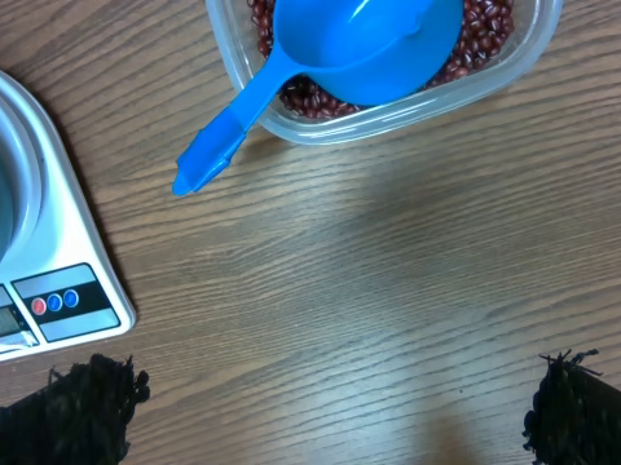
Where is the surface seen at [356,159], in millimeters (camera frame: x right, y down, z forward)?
(31, -49, 280)

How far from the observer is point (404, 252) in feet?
0.948

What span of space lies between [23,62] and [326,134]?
23.7 centimetres

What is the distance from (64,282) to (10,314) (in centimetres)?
5.8

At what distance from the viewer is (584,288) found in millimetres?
273

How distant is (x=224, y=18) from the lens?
206 millimetres

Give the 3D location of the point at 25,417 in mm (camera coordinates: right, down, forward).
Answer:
(-44, 29, 68)

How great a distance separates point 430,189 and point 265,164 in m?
0.113

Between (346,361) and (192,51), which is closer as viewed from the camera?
(192,51)

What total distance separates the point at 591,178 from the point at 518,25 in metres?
0.118

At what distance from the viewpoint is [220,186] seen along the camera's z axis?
0.986 ft

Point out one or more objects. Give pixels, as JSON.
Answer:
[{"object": "scoop", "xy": [369, 47]}]

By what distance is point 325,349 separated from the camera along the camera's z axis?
316 mm

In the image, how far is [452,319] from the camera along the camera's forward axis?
294mm

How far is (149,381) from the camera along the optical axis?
0.349 m

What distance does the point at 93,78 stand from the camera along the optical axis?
0.976 ft

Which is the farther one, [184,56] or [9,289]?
[9,289]

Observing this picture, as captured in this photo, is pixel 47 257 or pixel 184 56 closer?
pixel 184 56
